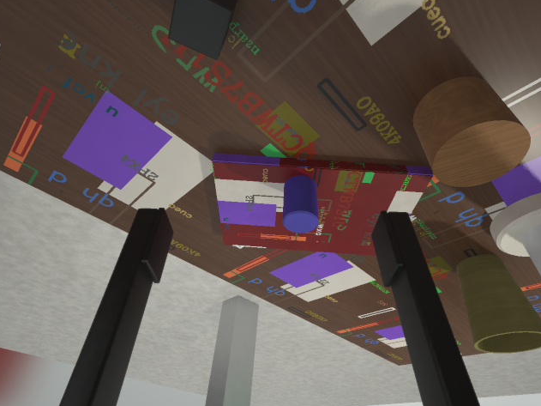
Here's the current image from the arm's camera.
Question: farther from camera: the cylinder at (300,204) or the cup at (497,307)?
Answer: The cup.

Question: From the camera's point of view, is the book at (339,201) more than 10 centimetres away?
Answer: Yes.

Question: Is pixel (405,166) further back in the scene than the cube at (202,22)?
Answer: Yes.

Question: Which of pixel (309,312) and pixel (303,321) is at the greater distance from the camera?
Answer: Pixel (303,321).

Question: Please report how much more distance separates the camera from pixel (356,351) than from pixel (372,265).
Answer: Roughly 219.3 centimetres.

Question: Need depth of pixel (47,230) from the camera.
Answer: Roughly 150.1 centimetres.

